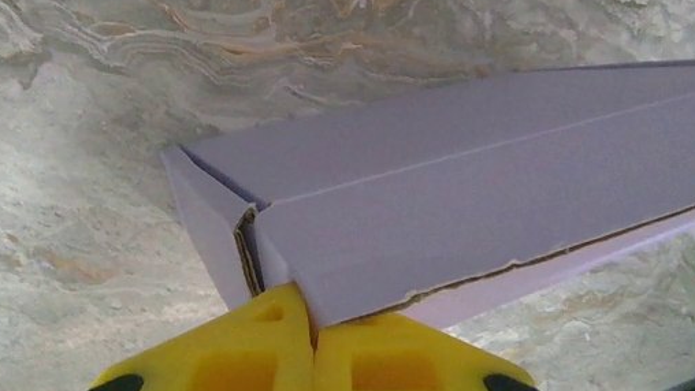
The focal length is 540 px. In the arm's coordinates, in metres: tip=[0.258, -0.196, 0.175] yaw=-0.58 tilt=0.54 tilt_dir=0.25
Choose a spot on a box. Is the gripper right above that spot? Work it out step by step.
Box: pixel (448, 201)
Where the gripper would land: (188, 188)
Gap right in the picture ~ 0.038 m
Gap up in the picture ~ 0.015 m (as if seen from straight overhead; perspective puts the point's pixel below the landing spot)
Picture right, in the arm's axes = (cos(yaw), sin(yaw)) = (cos(-0.58), sin(-0.58)) = (0.836, -0.548)
Picture up, in the arm's axes = (-sin(yaw), cos(yaw)) = (0.548, 0.836)
Move = gap right * picture right + gap up * picture up = 0.038 * (0.836, -0.548) + 0.015 * (0.548, 0.836) = (0.040, -0.008) m
Goal = tip + move = (0.258, -0.196) + (0.040, -0.008) = (0.298, -0.204) m
Distance to move = sqrt(0.040**2 + (-0.008)**2) = 0.041 m
Lined up (within 0.02 m)? 0.041 >= 0.02, so no
